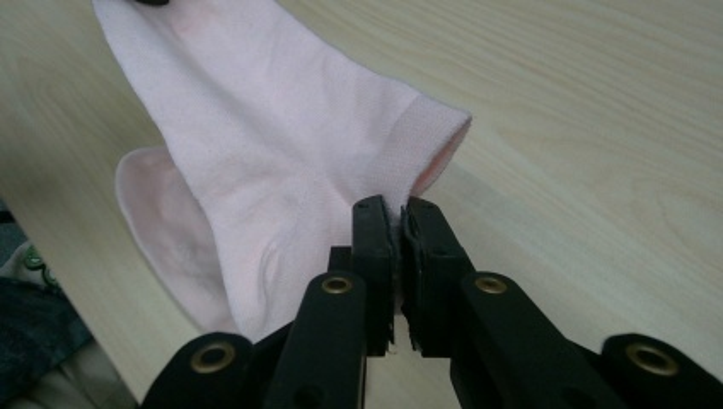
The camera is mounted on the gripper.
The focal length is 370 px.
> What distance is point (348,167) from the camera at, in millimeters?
103 mm
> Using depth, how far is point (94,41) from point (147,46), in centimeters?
24.1 cm
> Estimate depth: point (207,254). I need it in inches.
8.3 in
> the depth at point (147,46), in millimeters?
125 mm
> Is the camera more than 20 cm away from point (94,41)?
Yep
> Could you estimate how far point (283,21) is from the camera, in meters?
0.129 m
